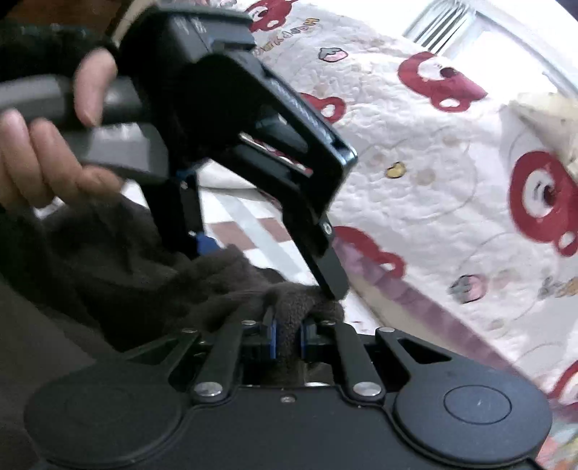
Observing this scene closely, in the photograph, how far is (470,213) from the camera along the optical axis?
1.460 feet

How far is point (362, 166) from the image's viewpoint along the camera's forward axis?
0.552 metres

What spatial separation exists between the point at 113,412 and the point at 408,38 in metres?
0.811

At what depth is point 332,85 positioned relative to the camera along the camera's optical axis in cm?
55.7

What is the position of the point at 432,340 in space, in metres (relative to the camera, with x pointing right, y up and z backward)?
(0.310, -0.189, -0.501)

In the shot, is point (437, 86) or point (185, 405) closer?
point (185, 405)

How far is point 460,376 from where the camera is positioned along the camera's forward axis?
5.7 cm

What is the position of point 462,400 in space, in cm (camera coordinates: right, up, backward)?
(4.2, -3.6, -4.8)

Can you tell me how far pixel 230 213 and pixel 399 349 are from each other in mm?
460

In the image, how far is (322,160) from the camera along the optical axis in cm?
10.8

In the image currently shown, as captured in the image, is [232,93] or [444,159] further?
[444,159]

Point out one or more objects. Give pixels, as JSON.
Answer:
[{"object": "dark fleece garment", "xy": [152, 275]}]

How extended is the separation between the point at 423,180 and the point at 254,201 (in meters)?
0.370

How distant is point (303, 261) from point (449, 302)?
321 millimetres

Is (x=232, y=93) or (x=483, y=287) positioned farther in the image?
(x=483, y=287)

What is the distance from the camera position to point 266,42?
0.631 metres

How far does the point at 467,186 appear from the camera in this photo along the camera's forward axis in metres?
0.444

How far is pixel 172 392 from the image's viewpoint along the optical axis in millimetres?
54
